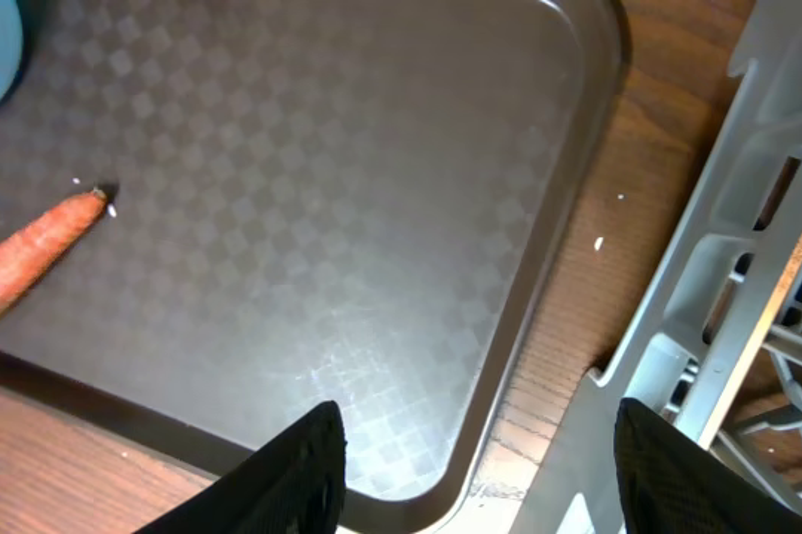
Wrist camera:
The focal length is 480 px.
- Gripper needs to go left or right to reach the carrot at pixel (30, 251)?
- left
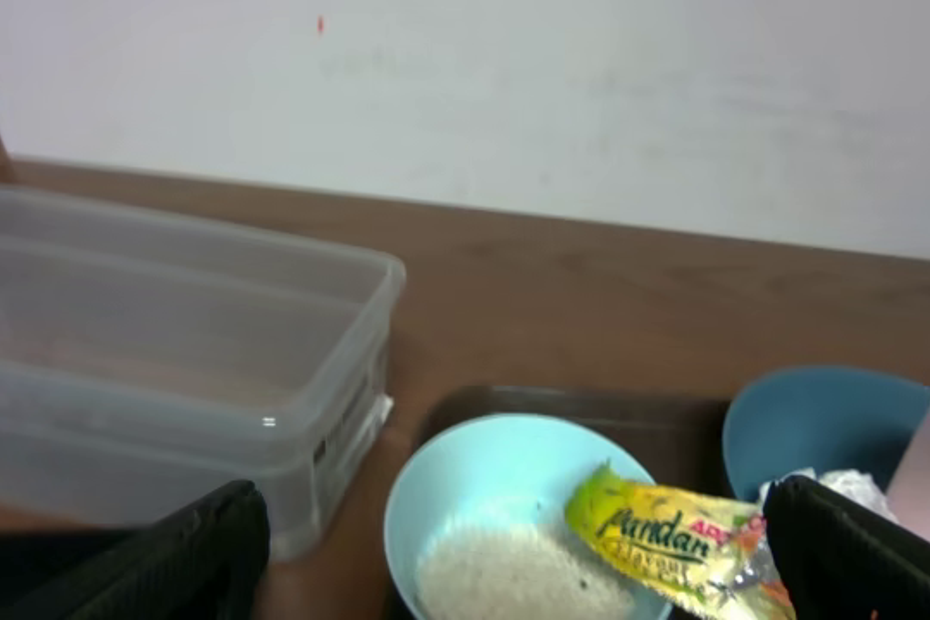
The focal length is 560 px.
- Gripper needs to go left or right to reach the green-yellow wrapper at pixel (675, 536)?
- right
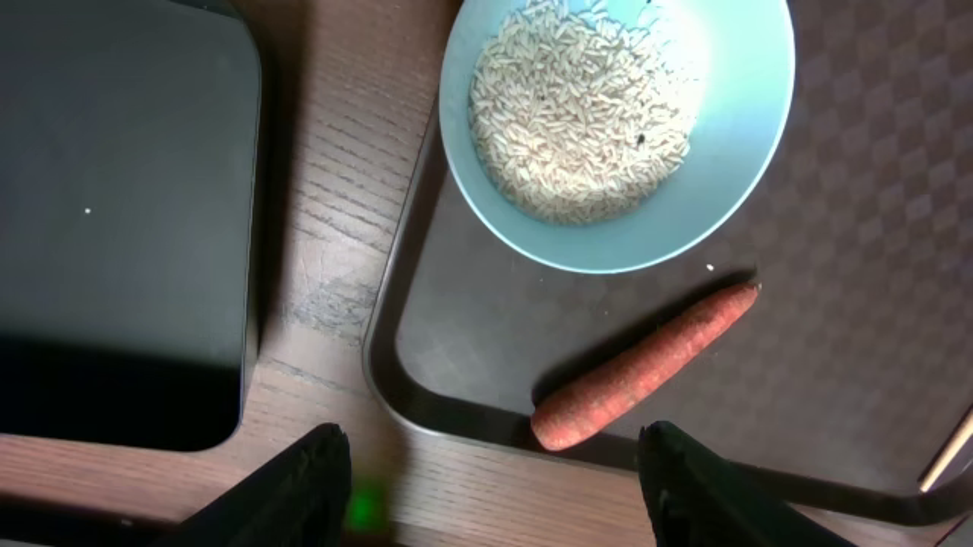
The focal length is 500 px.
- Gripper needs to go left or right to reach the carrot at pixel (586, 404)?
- right
